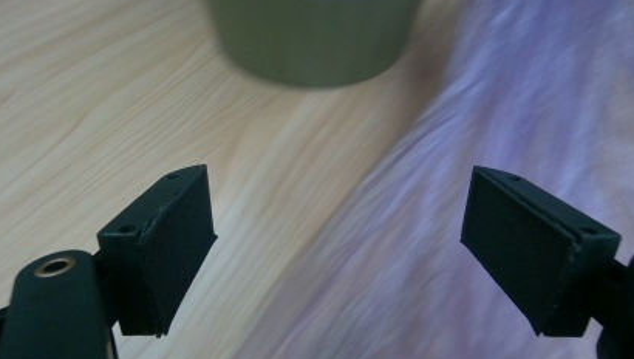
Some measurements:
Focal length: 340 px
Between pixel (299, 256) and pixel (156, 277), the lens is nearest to pixel (156, 277).
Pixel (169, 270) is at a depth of 0.074 metres.
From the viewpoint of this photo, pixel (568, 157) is 0.211 metres away.
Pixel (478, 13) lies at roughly 0.308 metres from the camera.
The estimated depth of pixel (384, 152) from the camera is 0.210 metres.
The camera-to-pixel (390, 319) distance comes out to 0.154 metres.
